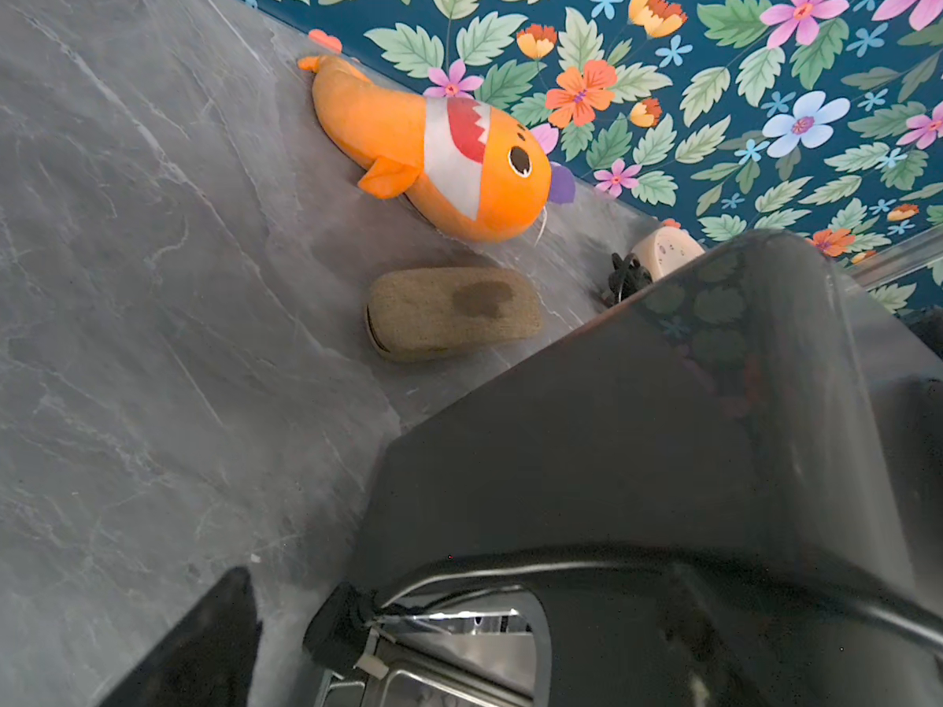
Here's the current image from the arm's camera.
lateral delta fingertips to the orange toy fish
Measure in inches.

left 0.6 in

How far is the brown sponge from the end effector fingertips? Measure in inches.

approx. 11.2 in

Give me the range from the camera to the orange toy fish. Measure in inches.

approx. 15.4 in

